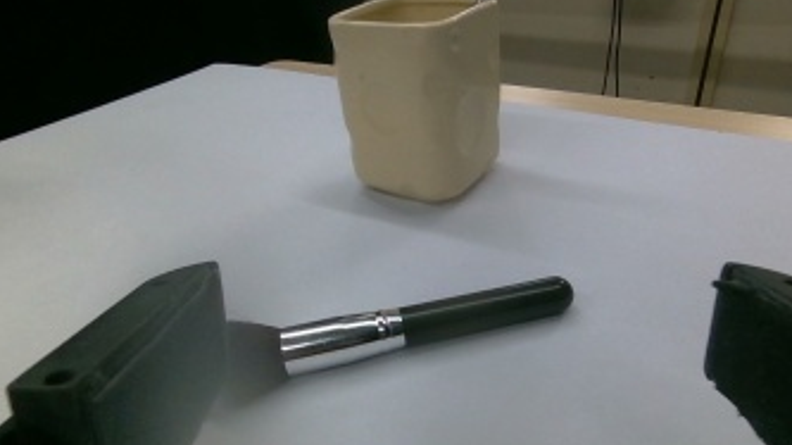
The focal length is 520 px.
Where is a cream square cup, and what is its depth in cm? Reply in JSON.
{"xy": [415, 39], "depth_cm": 26.2}
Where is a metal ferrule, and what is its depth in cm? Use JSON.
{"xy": [334, 341], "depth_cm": 21.4}
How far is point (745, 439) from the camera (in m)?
0.176
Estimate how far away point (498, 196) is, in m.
0.327
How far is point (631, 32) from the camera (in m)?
1.362
